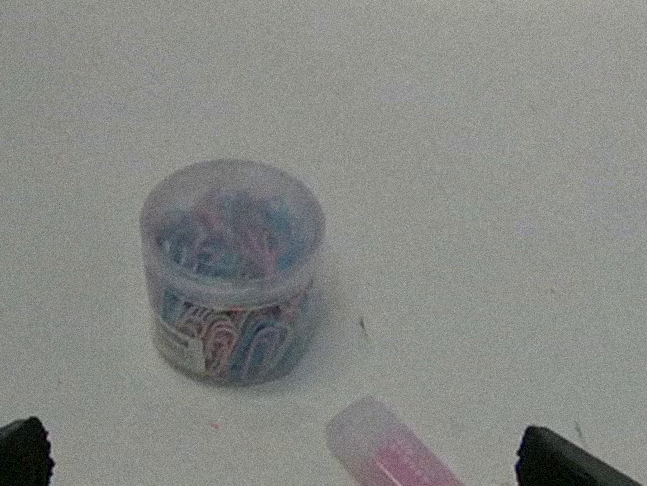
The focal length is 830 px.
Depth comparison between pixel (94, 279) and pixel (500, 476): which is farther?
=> Pixel (94, 279)
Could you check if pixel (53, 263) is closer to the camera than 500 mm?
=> Yep
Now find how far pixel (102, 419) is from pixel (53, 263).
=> 75 mm
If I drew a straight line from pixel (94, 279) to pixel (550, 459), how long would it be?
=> 220 mm
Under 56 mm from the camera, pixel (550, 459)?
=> Nope
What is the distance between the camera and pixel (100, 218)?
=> 333 mm
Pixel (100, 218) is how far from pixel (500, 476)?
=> 183 mm
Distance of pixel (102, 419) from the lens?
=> 267 mm
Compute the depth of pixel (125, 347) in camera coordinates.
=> 289 mm
